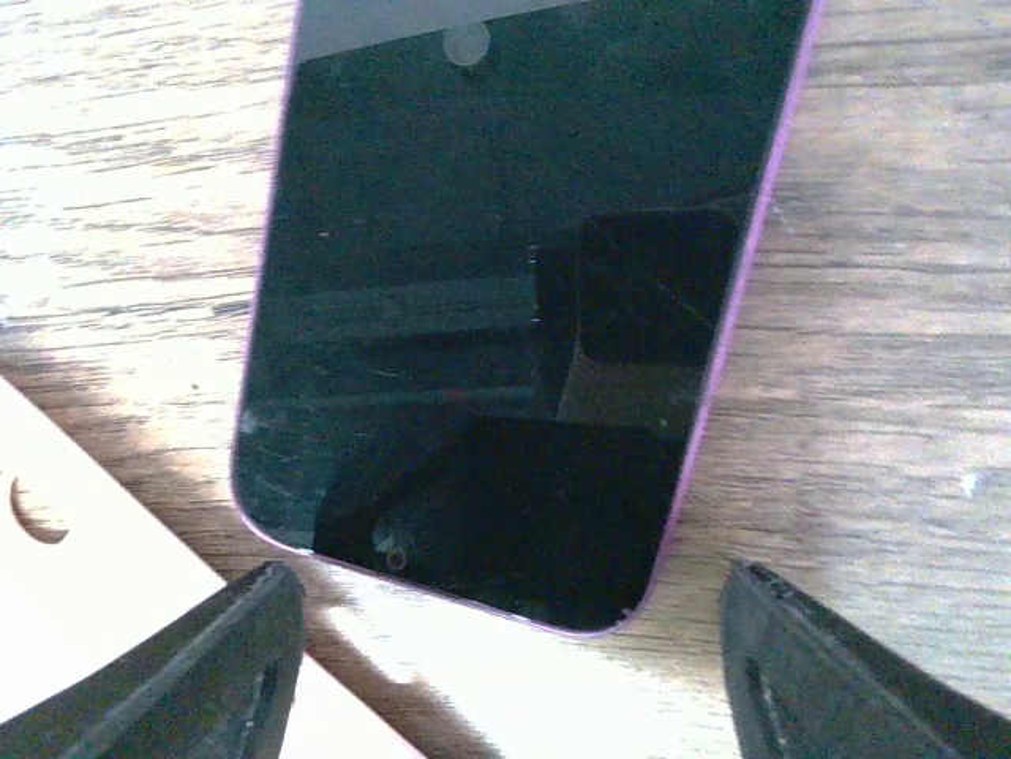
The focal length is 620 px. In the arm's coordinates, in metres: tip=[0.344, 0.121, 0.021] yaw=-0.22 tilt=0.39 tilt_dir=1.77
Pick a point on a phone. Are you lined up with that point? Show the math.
Phone: pixel (522, 185)
Going straight down, the gripper lands at: (512, 602)
Gap right in the picture: about 0.002 m
Gap up in the picture: about 0.062 m
Picture right, in the arm's axes = (cos(yaw), sin(yaw)) = (cos(-0.22), sin(-0.22)) = (0.976, -0.218)
Picture up, in the arm's axes = (-sin(yaw), cos(yaw)) = (0.218, 0.976)
Move = gap right * picture right + gap up * picture up = 0.002 * (0.976, -0.218) + 0.062 * (0.218, 0.976) = (0.015, 0.060) m
Target = tip + move = (0.344, 0.121) + (0.015, 0.060) = (0.359, 0.181) m
Length of the move = sqrt(0.015^2 + 0.060^2) = 0.062 m
Lined up (within 0.02 m)? 0.062 >= 0.02, so no
